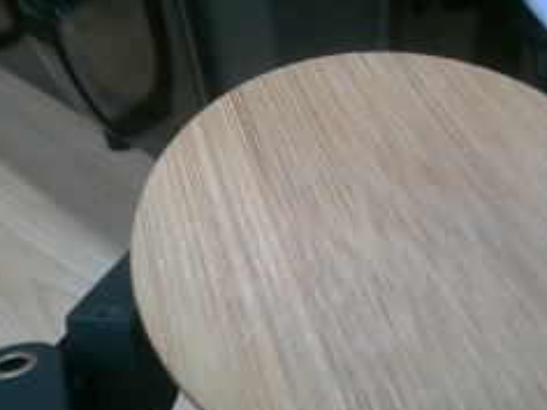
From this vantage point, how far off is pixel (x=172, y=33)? Somewhere near 15.6 centimetres.
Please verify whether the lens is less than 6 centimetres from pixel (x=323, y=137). no
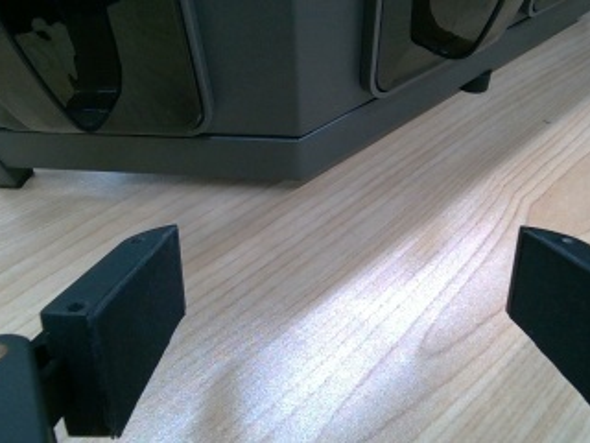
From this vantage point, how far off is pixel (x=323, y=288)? Somewhere near 16.1 centimetres.
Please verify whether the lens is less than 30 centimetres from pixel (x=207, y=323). yes
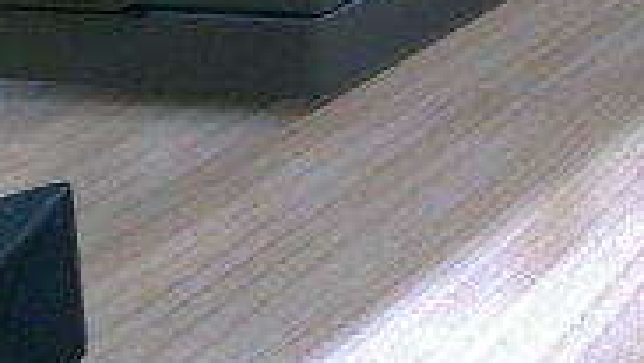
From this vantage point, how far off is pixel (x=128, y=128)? Somewhere near 20.1 centimetres.
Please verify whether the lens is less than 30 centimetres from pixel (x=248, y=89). yes
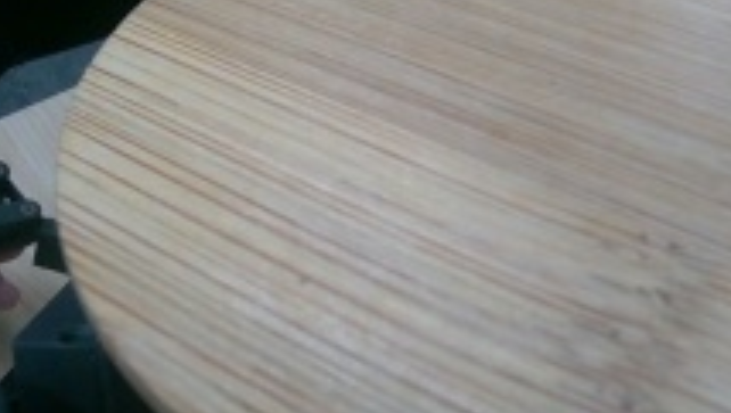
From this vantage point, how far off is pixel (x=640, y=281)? Somewhere near 6.1 centimetres.
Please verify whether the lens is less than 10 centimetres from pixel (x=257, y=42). yes
